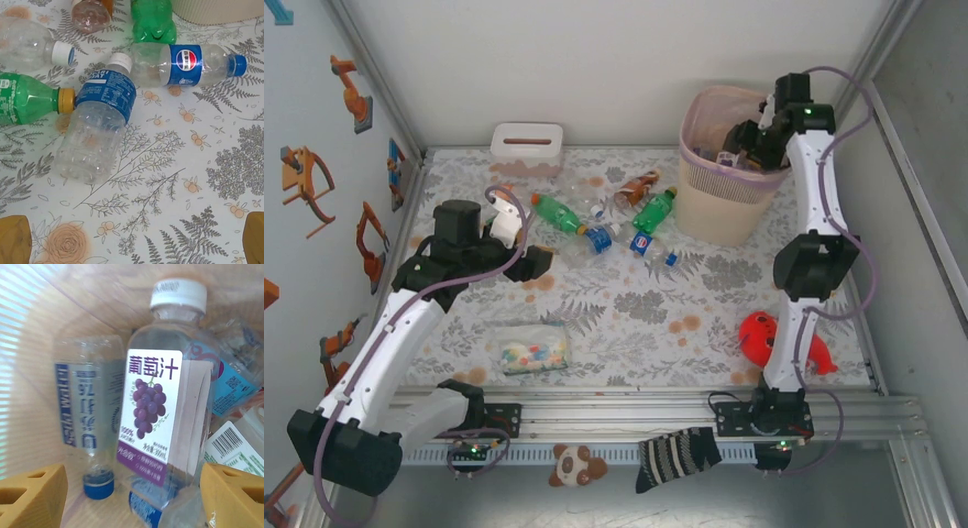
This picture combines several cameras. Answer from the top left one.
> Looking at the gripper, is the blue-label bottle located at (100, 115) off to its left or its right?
left
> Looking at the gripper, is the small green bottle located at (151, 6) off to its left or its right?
right
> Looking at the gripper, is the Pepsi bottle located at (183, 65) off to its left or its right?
right
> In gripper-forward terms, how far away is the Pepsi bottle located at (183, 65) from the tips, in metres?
0.293 m
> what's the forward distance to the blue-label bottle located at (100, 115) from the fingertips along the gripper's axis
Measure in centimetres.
21.3 cm
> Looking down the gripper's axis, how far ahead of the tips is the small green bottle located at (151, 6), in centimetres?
36.4 cm
